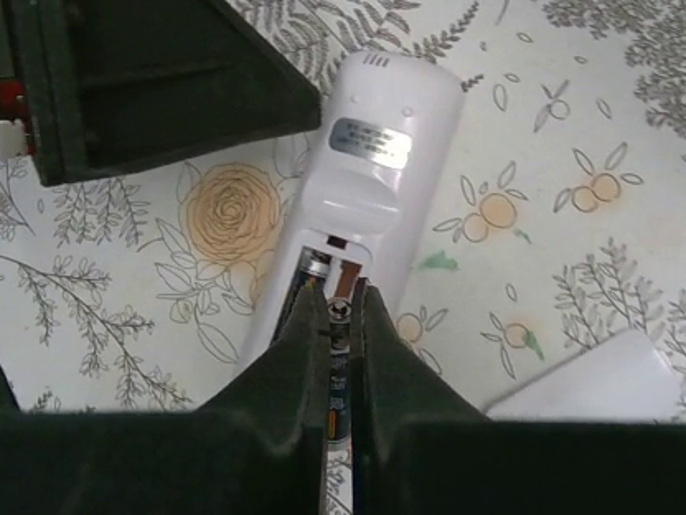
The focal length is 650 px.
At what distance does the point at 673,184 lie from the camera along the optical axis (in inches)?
8.35

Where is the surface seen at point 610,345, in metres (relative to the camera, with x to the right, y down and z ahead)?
(0.087, 0.029, 0.211)

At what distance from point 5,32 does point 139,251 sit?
0.391 ft

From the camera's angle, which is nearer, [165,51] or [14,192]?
[165,51]

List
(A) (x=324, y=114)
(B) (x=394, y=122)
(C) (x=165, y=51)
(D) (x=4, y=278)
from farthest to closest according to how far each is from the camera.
(D) (x=4, y=278), (A) (x=324, y=114), (B) (x=394, y=122), (C) (x=165, y=51)

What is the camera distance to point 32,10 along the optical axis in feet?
0.451

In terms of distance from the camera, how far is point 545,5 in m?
0.226

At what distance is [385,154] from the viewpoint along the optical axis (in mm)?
212

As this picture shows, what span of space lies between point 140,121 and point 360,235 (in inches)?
3.10

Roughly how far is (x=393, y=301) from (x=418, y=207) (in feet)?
0.108

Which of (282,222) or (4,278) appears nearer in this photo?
(282,222)

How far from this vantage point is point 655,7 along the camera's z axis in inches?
8.58

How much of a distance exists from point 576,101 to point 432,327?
0.305 feet

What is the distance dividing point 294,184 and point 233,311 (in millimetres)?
52

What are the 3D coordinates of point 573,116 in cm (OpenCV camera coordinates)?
(8.0, -4.9, 22.1)

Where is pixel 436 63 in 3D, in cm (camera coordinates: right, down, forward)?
(3.4, -7.1, 23.3)

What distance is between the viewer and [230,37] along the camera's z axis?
17.4 cm

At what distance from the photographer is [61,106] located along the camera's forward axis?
0.475ft

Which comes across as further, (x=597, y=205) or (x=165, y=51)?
(x=597, y=205)

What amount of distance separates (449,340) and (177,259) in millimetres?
107

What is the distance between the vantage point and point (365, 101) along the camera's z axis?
21.6 centimetres

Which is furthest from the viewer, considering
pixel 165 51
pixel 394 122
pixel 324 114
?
pixel 324 114

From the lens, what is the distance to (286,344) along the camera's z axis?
0.356 ft
